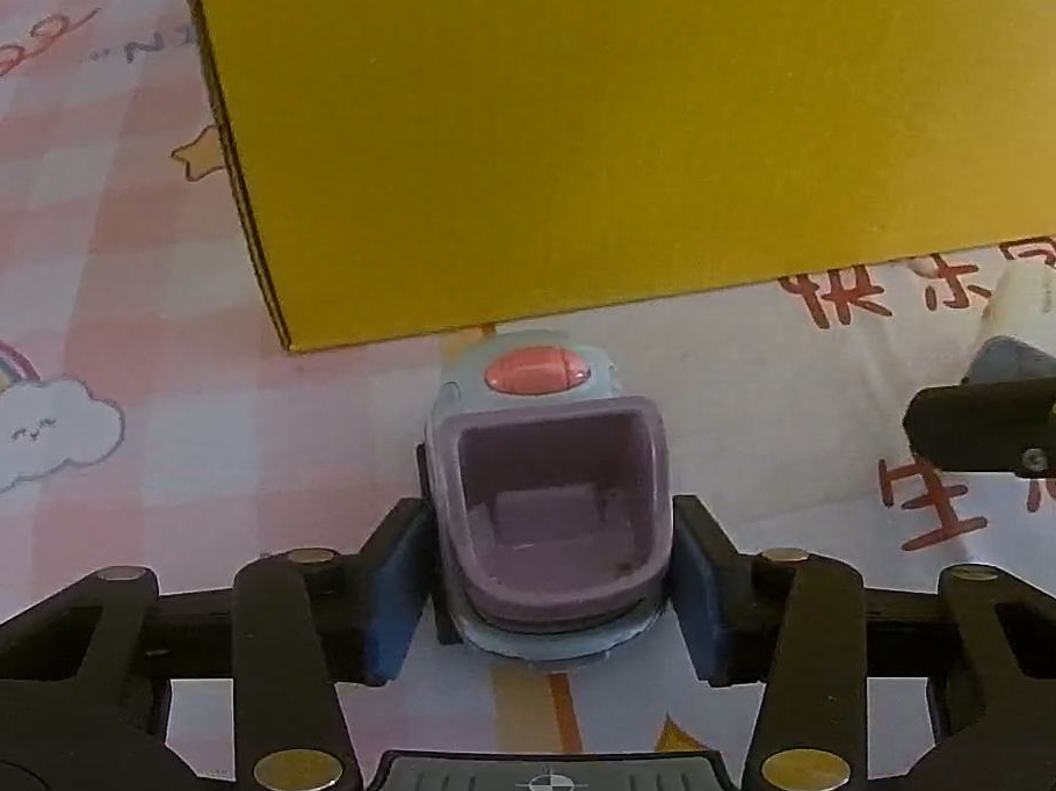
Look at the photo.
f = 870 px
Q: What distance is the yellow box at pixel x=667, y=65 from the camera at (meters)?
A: 0.16
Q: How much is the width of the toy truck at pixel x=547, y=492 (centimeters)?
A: 3
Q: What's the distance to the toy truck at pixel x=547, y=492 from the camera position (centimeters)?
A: 14
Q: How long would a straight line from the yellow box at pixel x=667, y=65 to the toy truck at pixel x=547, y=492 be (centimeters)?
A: 8
